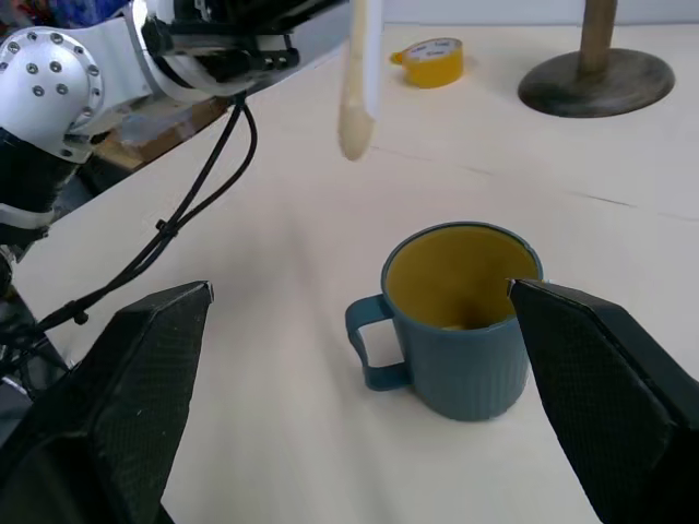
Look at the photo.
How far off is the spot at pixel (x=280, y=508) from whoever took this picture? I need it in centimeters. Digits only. 26.3
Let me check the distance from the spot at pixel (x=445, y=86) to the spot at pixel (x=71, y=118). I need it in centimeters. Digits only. 53.8
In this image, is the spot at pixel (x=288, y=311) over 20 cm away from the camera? Yes.
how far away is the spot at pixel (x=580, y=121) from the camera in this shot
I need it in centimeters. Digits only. 48.1
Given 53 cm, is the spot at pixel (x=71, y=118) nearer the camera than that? Yes.
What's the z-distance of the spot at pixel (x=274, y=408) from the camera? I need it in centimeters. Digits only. 31.6
